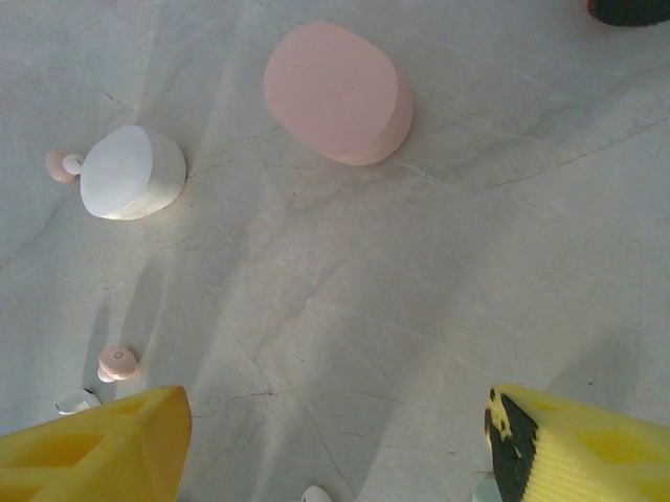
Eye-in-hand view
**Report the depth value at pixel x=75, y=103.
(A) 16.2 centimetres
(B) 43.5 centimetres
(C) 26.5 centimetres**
C

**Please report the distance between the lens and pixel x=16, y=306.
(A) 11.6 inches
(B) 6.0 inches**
A

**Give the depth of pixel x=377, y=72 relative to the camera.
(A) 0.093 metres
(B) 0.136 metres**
B

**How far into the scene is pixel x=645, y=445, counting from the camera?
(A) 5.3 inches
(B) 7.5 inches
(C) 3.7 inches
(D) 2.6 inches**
D

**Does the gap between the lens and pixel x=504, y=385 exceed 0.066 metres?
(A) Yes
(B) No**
A

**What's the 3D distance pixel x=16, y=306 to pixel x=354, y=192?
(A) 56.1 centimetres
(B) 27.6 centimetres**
B

